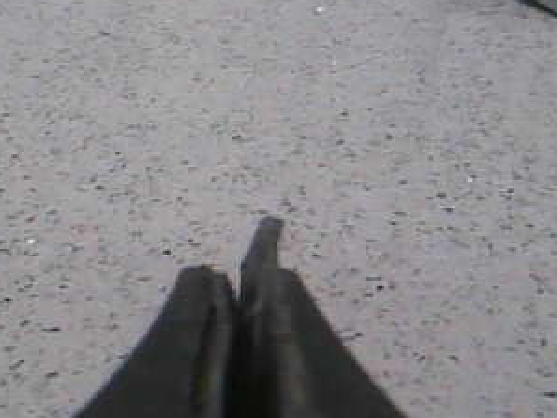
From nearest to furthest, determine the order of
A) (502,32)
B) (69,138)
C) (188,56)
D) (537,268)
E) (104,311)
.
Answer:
1. (104,311)
2. (537,268)
3. (69,138)
4. (188,56)
5. (502,32)

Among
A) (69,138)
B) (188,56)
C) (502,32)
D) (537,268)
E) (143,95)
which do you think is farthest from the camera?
(502,32)

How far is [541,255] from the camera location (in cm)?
24.6

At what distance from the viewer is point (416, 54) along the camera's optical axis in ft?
1.150

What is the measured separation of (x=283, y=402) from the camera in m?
0.091

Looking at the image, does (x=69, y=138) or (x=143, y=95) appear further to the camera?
(x=143, y=95)

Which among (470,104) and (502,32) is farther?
(502,32)

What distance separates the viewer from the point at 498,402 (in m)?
0.201

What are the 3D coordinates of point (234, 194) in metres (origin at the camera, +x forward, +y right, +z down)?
(0.263, -0.013, -0.004)

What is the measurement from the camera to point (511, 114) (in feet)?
1.025

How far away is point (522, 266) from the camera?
241 millimetres

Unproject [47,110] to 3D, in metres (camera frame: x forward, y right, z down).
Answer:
(0.300, -0.077, -0.033)

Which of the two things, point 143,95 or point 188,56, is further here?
point 188,56

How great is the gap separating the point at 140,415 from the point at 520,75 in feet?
0.938

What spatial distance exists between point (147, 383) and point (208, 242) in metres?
0.155

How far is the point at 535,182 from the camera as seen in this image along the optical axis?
0.277 m

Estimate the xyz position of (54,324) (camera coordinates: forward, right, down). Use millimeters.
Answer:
(214, -52, 27)

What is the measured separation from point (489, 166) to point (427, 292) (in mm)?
68

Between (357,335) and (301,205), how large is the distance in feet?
0.179

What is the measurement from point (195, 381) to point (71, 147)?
201mm

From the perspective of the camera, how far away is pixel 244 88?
12.65 inches

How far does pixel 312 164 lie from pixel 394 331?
0.249ft

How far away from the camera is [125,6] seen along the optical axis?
14.96 inches
